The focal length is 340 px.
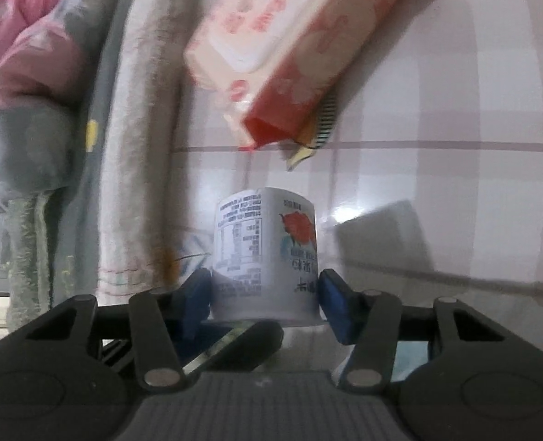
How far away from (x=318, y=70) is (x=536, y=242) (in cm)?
16.2

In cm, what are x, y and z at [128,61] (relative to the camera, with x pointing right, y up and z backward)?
(-14.6, 16.0, -30.2)

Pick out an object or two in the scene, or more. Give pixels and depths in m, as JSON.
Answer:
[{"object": "glossy checked tablecloth", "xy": [464, 202], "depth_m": 0.165}]

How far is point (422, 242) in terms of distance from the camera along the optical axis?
18.1 centimetres

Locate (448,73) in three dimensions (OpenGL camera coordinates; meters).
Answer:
(0.104, 0.084, -0.169)

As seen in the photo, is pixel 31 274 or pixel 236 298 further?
pixel 31 274

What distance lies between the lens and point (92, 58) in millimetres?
447

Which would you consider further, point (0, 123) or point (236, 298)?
point (0, 123)

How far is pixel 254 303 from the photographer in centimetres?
12.3

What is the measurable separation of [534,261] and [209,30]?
0.266m

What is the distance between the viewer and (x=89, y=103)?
0.445 m

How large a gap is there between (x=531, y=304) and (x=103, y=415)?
0.610ft

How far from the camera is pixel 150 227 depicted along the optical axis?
303 millimetres

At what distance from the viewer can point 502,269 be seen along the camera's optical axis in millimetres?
149

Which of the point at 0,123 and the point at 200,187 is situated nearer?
the point at 200,187

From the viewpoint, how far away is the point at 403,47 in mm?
186

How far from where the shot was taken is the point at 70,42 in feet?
1.321

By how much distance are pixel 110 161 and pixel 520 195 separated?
0.328 meters
